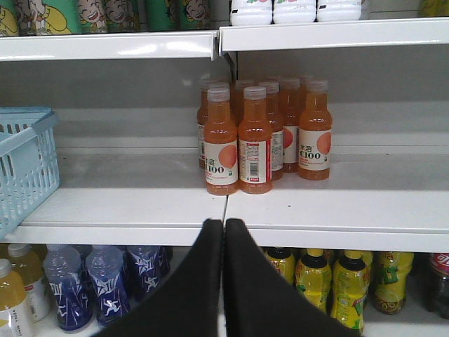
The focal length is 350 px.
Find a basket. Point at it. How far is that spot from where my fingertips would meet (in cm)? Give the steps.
Where the fingertips would meet: pixel (222, 243), depth ≈ 12.0 cm
Basket: pixel (29, 163), depth ≈ 59.9 cm
Forward = object depth − fingertip depth = 59.9 − 12.0 = 47.9 cm
Right of the fingertips ≈ -33.1 cm
Down from the fingertips ≈ -2.0 cm
Straight-line distance = √(forward² + right² + down²) = √(47.9² + (-33.1)² + (-2.0)²) = 58.3 cm
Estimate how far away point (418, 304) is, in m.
0.767
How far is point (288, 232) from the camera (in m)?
0.546
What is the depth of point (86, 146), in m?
0.909
